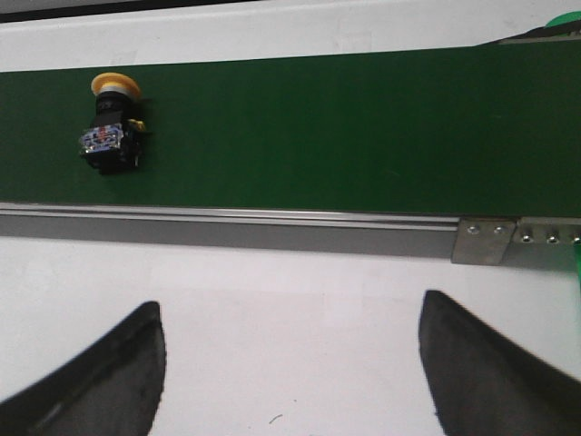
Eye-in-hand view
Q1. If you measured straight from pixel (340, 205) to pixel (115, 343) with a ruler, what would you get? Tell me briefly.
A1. 23.3 centimeters or so.

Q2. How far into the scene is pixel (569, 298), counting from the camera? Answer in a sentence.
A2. The depth is 31.8 centimeters.

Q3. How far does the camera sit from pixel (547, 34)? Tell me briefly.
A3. Somewhere near 35.5 centimeters.

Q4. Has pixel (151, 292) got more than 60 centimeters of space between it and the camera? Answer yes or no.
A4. no

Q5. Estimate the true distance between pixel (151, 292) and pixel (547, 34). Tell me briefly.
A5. Roughly 38.5 centimeters in a straight line.

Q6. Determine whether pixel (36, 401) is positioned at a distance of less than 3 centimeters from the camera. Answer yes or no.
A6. no

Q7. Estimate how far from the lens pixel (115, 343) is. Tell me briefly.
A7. About 8.9 centimeters from the camera.

